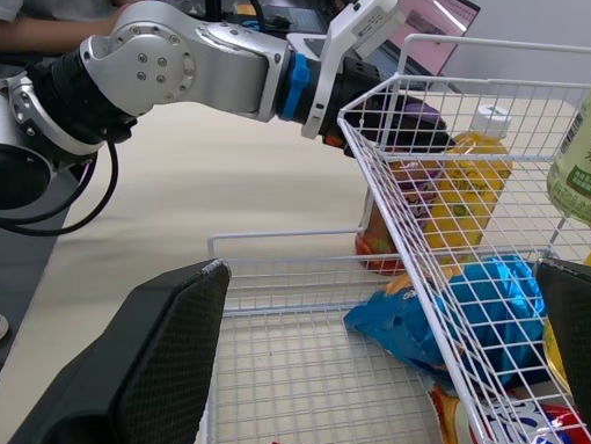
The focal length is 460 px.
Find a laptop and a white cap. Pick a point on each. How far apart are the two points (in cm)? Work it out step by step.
Laptop: pixel (435, 11), depth ~ 110.6 cm
White cap: pixel (491, 121), depth ~ 34.5 cm
Difference across the image ~ 46.6 cm
Depth difference = 110.6 - 34.5 = 76.1 cm
Distance = sqrt(difference across the image**2 + depth difference**2) = sqrt(46.6**2 + 76.1**2) = 89.2 cm
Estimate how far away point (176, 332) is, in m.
0.072
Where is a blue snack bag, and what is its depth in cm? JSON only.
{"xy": [496, 291], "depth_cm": 26.6}
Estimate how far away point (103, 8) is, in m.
1.077
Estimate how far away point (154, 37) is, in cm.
27.7
